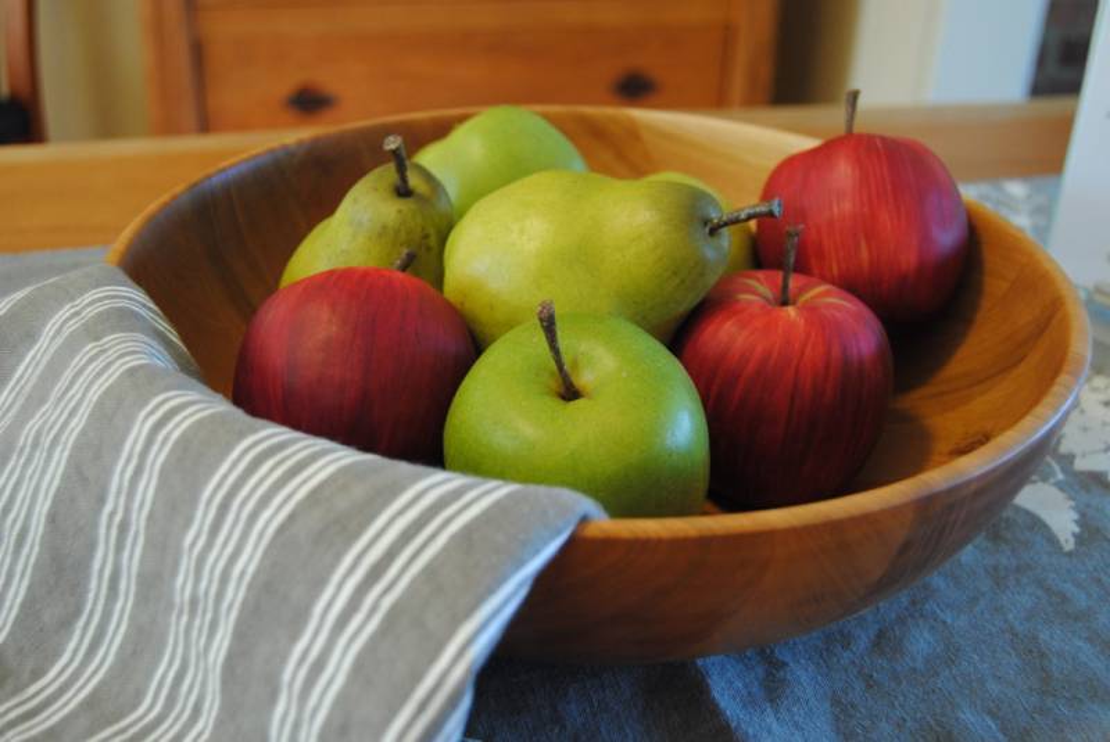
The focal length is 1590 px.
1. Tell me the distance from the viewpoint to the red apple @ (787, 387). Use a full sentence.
In this image, the depth of the red apple @ (787, 387) is roughly 485 millimeters.
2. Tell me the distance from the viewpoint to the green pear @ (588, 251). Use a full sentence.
In this image, the depth of the green pear @ (588, 251) is roughly 504 millimeters.
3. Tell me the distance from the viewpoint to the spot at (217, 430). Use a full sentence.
In this image, the depth of the spot at (217, 430) is roughly 395 millimeters.
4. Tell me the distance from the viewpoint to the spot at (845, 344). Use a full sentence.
In this image, the depth of the spot at (845, 344) is roughly 487 millimeters.
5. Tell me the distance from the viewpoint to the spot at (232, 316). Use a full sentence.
In this image, the depth of the spot at (232, 316) is roughly 572 millimeters.
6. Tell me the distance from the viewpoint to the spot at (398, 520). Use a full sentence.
In this image, the depth of the spot at (398, 520) is roughly 371 millimeters.
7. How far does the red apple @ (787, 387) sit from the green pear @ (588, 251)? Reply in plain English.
Straight-line distance, the green pear @ (588, 251) to the red apple @ (787, 387): 76 millimeters.
